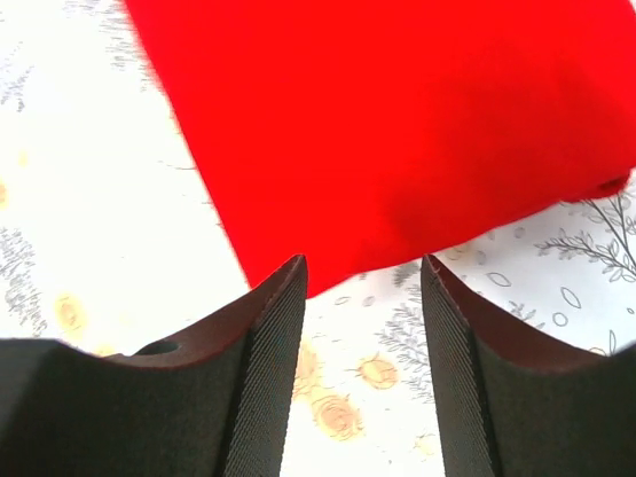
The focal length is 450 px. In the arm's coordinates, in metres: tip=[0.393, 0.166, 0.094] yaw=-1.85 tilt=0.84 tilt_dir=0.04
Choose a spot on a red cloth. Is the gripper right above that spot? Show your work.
Red cloth: pixel (387, 92)
Spot straight below the gripper: (402, 241)
Error right in the picture ≈ -0.007 m
Error up in the picture ≈ 0.064 m
Picture right, in the arm's axes = (cos(yaw), sin(yaw)) = (cos(-1.85), sin(-1.85)) = (-0.276, -0.961)
Picture up, in the arm's axes = (-sin(yaw), cos(yaw)) = (0.961, -0.276)
Move = error right × picture right + error up × picture up = -0.007 × (-0.276, -0.961) + 0.064 × (0.961, -0.276) = (0.063, -0.011) m
New position = tip + move = (0.393, 0.166) + (0.063, -0.011) = (0.456, 0.155) m
Length of the move = √(0.063² + (-0.011)²) = 0.064 m
Lined up (within 0.02 m)? 0.064 ≥ 0.02, so no
